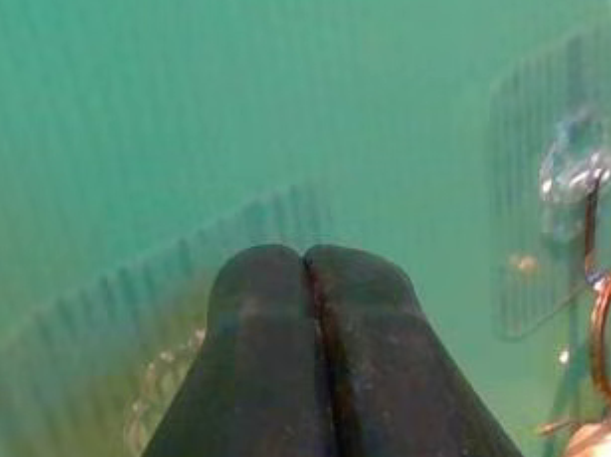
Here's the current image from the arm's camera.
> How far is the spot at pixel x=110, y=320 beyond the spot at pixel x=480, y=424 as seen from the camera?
0.03 metres
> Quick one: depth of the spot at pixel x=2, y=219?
0.09 metres
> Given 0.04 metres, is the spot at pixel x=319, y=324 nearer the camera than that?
no
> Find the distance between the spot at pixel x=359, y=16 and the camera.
0.11 metres
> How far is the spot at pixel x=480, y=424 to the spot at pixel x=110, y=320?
0.05 metres
